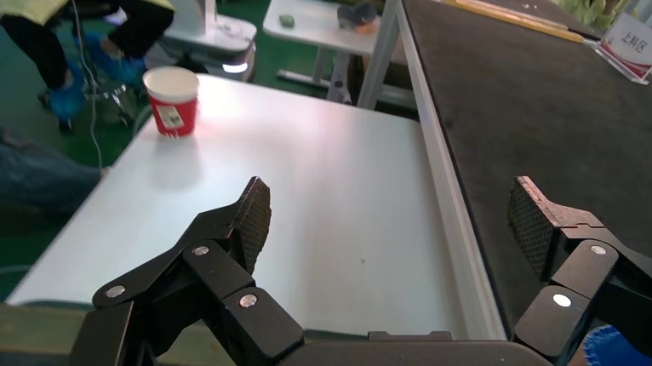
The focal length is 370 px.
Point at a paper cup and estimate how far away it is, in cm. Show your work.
Location: (171, 82)
Edges: (171, 66), (171, 136)
Size in pixels = 136 - 66 = 70 px
True size: about 12.7 cm
Depth = focal length * true size / size in pixels = 370 * 12.7 / 70 = 67.1 cm
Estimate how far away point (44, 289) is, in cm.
44.6
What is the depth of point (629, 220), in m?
0.415
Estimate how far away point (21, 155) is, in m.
1.150
